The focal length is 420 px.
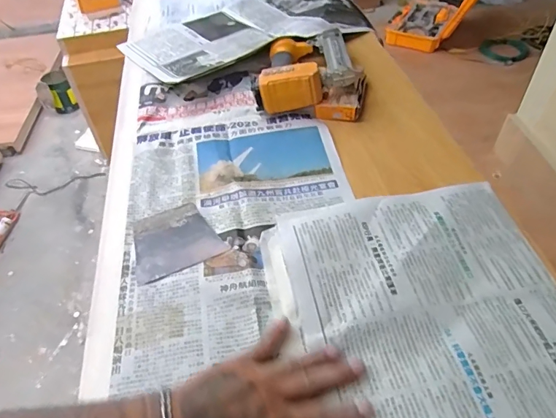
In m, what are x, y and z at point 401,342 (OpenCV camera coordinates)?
(0.125, 0.134, 0.424)

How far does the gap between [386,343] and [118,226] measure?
0.362 meters

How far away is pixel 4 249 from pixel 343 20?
1.690 m

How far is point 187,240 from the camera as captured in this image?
52.6 centimetres

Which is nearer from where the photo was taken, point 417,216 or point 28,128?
point 417,216

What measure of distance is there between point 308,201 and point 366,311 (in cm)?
17.7

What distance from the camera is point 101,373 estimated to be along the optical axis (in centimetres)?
41.3

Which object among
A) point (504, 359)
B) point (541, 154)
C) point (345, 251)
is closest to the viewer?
point (504, 359)

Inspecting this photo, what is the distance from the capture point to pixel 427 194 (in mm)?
548

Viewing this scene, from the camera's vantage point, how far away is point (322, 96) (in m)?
0.673

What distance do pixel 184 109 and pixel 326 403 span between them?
0.529 metres

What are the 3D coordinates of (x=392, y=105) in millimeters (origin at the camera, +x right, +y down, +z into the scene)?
(199, -180, 731)

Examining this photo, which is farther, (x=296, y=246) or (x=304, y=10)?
(x=304, y=10)

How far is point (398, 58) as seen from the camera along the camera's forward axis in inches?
105.22

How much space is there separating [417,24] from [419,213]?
8.095 ft

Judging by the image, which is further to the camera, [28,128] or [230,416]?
[28,128]

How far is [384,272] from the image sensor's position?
0.473 metres

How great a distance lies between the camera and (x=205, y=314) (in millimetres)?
456

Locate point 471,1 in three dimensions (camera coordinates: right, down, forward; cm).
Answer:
(106.5, -114.1, 230.9)

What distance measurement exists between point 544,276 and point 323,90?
1.343 feet

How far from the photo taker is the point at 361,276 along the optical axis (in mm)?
472

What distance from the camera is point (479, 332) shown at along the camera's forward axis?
42.7cm

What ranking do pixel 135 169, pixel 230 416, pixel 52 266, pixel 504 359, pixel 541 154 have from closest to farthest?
pixel 230 416
pixel 504 359
pixel 135 169
pixel 541 154
pixel 52 266
